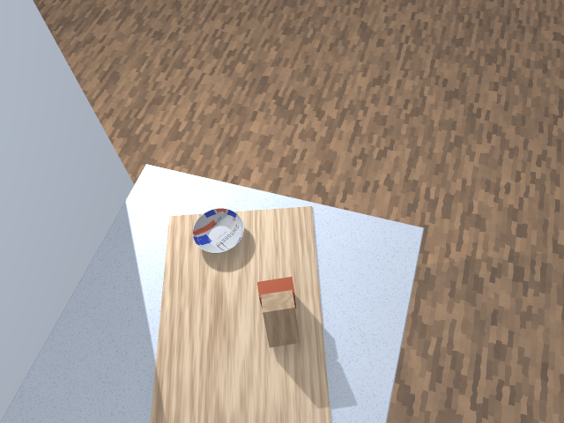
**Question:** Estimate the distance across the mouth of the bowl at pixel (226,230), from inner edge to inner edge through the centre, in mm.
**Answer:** 105

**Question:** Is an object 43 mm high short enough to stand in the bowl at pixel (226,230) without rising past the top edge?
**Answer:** No.

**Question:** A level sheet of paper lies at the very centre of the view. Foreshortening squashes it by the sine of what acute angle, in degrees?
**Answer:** 58

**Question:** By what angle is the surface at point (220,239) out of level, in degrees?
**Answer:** 0

